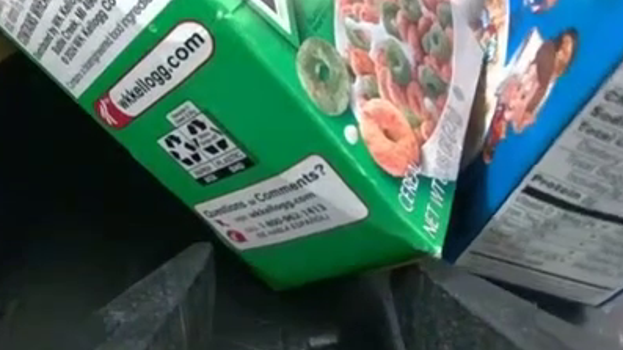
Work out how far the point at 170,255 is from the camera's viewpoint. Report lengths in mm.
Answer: 117 mm.
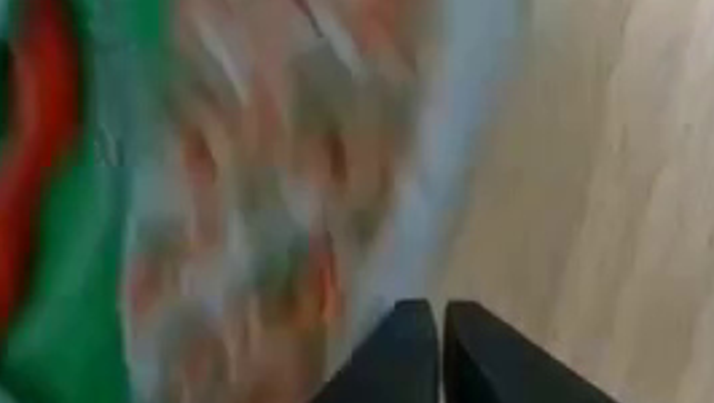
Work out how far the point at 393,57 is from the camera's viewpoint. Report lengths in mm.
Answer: 121 mm.
